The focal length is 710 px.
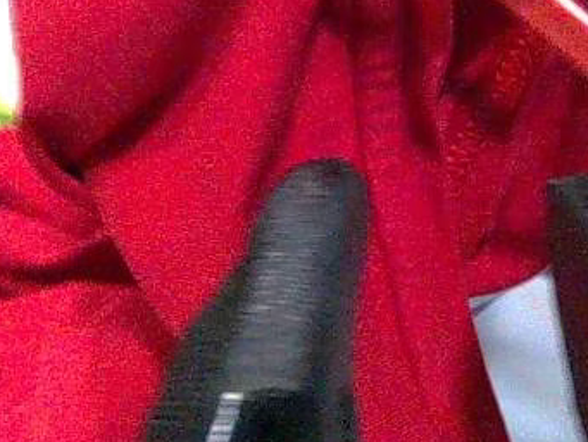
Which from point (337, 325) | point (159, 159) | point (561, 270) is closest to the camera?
point (337, 325)

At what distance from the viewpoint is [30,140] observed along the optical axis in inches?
5.14

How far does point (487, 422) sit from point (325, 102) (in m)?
0.063

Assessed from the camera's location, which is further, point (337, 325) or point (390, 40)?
point (390, 40)

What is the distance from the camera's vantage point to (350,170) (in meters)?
0.099

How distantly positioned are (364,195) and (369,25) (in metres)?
0.029

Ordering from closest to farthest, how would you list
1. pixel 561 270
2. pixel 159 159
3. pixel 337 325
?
pixel 337 325 < pixel 561 270 < pixel 159 159

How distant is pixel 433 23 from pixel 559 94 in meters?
0.035

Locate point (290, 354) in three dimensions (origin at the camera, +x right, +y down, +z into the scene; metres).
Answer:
(0.000, 0.012, 0.064)

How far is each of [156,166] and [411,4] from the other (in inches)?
1.95

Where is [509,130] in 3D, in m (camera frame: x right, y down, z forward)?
(0.041, -0.017, 0.128)

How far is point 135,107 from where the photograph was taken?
117 mm

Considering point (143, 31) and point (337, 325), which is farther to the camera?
point (143, 31)

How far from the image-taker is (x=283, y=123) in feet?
0.368

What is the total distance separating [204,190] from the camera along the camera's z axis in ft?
0.385

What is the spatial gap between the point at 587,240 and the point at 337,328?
0.105 ft

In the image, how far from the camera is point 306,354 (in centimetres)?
6.4

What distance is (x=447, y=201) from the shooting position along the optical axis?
118mm

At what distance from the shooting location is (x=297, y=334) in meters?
0.065

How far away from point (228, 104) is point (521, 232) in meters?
0.069

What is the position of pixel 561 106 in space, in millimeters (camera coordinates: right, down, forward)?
(50, -21, 126)

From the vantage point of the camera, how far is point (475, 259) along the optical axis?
14.7cm
